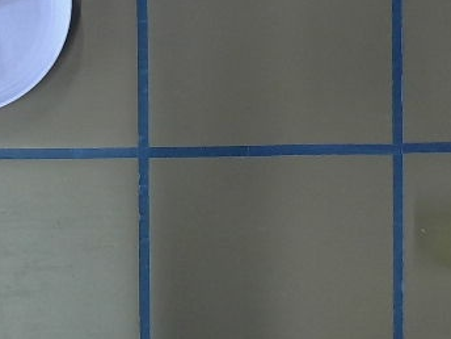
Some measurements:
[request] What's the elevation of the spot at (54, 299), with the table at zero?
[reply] 0.0 inches
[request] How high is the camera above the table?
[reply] 22.3 inches
